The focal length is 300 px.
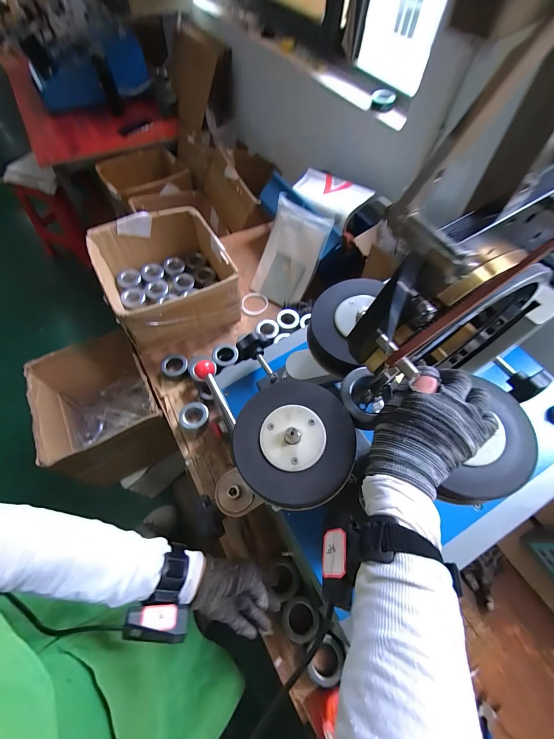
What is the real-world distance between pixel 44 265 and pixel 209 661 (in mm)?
2049

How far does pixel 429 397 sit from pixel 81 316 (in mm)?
2113

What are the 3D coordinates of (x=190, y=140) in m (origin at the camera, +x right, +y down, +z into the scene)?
(-0.332, -0.879, 1.135)

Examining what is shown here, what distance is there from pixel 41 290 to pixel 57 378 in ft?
4.191

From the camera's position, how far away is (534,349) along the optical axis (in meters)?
0.690

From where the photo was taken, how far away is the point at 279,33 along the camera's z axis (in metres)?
1.040

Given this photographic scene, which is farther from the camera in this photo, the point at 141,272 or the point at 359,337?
the point at 141,272

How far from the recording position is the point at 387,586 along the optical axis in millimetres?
203

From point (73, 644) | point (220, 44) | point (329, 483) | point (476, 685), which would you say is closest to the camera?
point (329, 483)

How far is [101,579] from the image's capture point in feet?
1.083

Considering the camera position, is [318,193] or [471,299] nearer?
[471,299]

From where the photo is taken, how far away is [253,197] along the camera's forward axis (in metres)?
1.042

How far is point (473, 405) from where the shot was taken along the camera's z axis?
0.273 metres

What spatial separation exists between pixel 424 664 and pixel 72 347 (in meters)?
0.952

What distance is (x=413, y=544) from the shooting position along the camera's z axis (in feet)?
0.718

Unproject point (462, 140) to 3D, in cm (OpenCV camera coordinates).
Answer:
(7.3, -9.1, 11.7)

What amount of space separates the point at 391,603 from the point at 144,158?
1586 mm

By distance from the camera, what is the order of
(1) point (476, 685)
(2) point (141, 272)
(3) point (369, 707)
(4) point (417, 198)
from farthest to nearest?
(2) point (141, 272)
(1) point (476, 685)
(3) point (369, 707)
(4) point (417, 198)

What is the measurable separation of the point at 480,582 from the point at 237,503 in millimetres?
558

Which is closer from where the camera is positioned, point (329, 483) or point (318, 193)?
point (329, 483)

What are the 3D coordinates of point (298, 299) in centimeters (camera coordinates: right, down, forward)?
(6.6, -21.5, 91.2)

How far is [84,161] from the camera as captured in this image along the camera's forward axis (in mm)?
1176

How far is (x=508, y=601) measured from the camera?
1.947 ft
